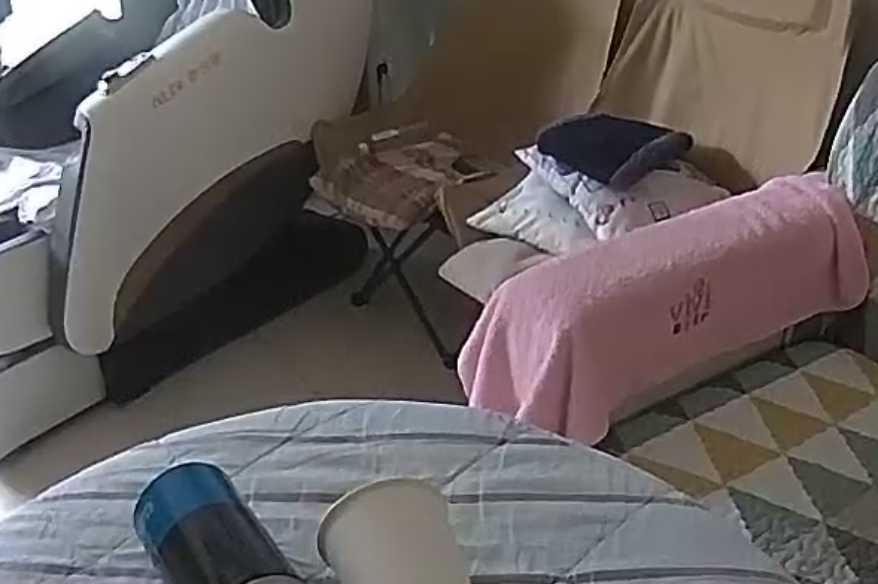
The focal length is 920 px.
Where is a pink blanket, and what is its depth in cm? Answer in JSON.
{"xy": [573, 338], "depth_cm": 105.5}
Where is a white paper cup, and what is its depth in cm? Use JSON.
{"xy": [389, 547], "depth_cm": 45.4}
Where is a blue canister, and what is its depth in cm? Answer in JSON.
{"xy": [233, 580], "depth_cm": 43.2}
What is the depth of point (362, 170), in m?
1.971
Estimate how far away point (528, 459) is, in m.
0.594
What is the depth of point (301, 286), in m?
2.247
